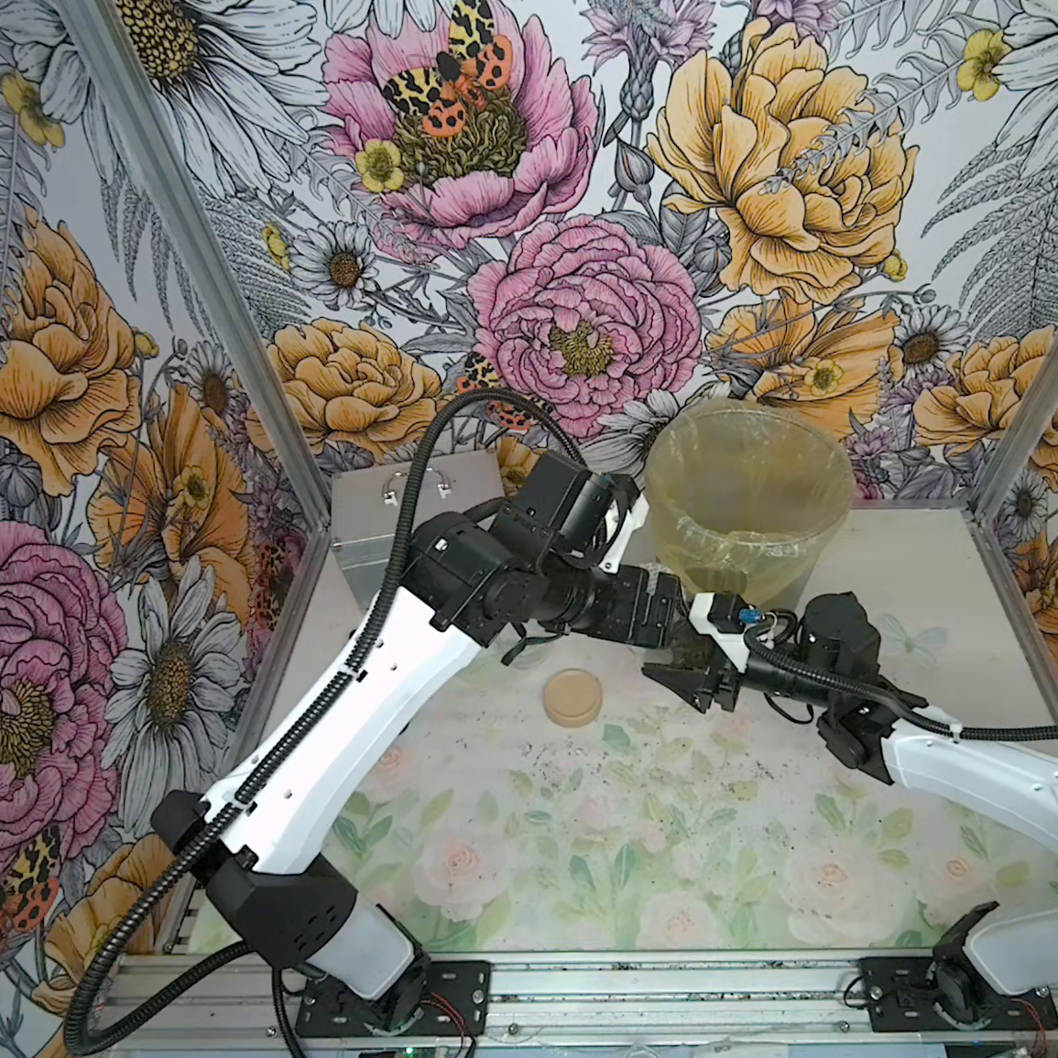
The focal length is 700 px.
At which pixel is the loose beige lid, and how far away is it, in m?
(572, 697), 0.996 m
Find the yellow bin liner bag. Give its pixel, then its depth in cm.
(747, 494), 102.3 cm
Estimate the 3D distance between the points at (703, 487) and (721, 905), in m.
0.547
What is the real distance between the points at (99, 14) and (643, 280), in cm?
63.7
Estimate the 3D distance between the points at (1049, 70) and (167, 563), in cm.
117.9
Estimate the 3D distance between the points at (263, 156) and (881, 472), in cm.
102.5
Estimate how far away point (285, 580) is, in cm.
117.9
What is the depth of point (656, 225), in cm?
90.6
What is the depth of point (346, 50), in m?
0.764
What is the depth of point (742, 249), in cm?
93.3
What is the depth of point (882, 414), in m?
1.134
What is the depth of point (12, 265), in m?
0.639
